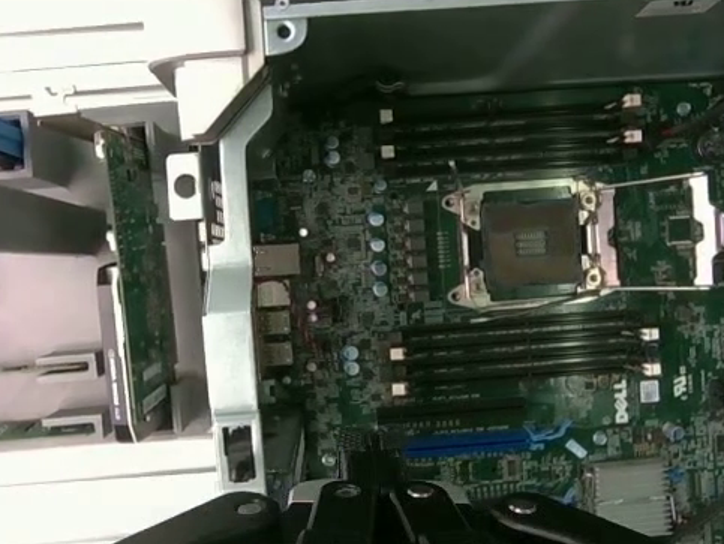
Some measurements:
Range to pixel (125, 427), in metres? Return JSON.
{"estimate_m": 0.292}

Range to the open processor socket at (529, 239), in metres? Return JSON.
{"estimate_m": 0.358}

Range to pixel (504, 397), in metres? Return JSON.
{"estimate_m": 0.361}

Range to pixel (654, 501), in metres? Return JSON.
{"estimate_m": 0.360}

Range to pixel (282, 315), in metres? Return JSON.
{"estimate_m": 0.338}

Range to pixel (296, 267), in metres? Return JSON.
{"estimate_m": 0.324}

